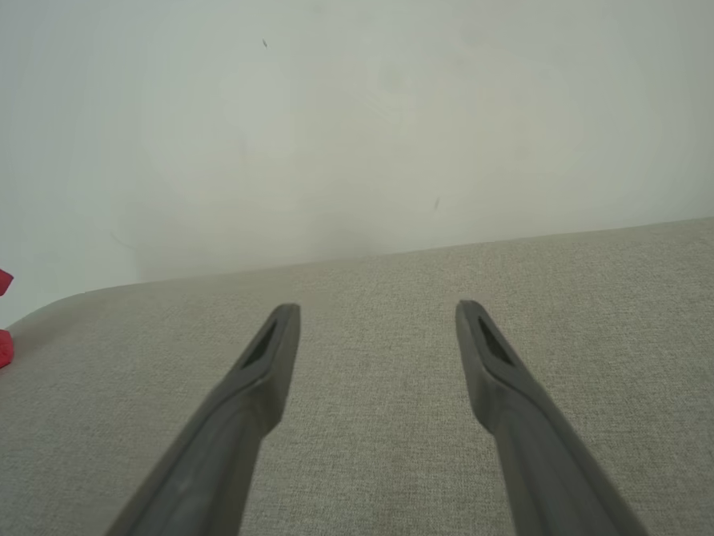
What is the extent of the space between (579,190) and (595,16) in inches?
7.60

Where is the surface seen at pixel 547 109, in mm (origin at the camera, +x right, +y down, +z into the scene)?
(225, -188, 447)

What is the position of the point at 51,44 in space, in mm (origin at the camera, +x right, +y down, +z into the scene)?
(-429, -315, 572)

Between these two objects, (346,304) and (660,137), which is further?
(660,137)

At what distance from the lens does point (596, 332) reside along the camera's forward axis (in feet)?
0.761

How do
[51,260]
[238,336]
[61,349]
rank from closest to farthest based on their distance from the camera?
[238,336]
[61,349]
[51,260]

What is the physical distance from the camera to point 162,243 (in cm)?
68.7

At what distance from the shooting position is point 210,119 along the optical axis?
1.846 feet

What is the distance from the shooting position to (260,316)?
0.353 metres

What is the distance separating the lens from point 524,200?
50.3 centimetres

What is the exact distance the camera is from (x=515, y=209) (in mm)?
513

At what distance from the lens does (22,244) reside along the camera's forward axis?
77.7 centimetres

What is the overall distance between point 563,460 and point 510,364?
25 mm

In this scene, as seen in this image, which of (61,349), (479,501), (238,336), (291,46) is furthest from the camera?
(291,46)

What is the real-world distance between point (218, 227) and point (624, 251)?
0.555m

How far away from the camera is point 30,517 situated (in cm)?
22.8

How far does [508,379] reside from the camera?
0.262 feet

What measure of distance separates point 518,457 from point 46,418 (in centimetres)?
35.6

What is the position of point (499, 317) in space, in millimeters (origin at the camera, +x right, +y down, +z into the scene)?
(100, 35, 267)

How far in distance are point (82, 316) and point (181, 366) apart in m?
0.243

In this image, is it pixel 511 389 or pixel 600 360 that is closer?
pixel 511 389

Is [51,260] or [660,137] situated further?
[51,260]

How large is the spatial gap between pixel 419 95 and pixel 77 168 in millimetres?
558
